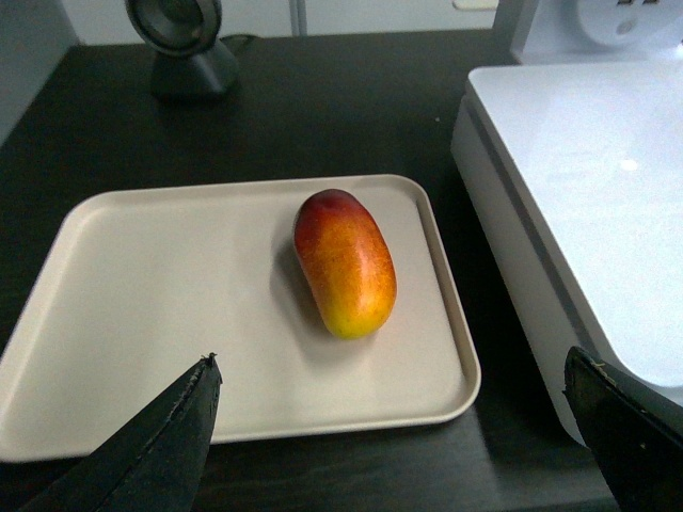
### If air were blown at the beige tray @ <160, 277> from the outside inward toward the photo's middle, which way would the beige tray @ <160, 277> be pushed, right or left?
right

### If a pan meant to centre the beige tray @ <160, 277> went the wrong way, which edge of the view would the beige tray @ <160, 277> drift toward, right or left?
left

